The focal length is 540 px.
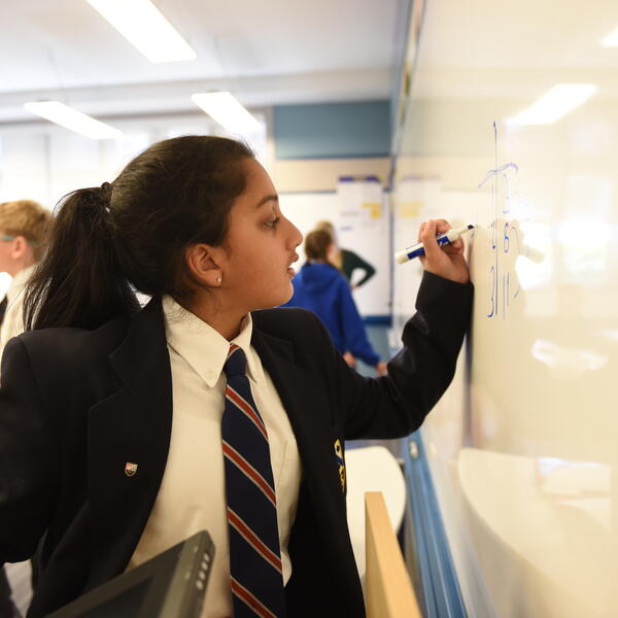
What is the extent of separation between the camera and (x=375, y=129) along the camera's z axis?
5051mm

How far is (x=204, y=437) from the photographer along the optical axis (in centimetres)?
81

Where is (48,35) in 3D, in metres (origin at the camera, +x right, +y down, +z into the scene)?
(-1.79, -1.89, 3.73)

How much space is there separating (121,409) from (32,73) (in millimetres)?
4693

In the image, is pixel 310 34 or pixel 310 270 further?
pixel 310 34

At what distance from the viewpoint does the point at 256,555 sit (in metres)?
0.78

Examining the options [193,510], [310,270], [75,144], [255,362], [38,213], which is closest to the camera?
[193,510]

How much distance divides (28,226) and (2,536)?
54.3 inches

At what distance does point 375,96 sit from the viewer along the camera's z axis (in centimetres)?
492

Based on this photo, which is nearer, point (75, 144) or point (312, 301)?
point (312, 301)

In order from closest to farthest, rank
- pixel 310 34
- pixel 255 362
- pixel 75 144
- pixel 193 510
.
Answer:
1. pixel 193 510
2. pixel 255 362
3. pixel 310 34
4. pixel 75 144

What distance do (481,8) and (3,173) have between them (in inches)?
249

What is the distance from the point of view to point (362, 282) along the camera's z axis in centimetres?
514

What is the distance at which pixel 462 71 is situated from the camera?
0.82m

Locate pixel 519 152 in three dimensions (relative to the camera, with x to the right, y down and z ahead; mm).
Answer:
(208, -154, 535)

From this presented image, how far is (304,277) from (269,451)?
2447mm

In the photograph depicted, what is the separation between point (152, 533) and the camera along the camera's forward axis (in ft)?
2.56

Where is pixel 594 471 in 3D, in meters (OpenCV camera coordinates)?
(0.20, 0.11, 0.38)

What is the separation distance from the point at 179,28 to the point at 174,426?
3.69 m

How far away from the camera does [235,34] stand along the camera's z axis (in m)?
3.83

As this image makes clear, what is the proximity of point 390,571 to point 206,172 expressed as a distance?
0.61 metres

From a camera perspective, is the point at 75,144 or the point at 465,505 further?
the point at 75,144

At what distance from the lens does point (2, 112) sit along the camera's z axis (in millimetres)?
5219
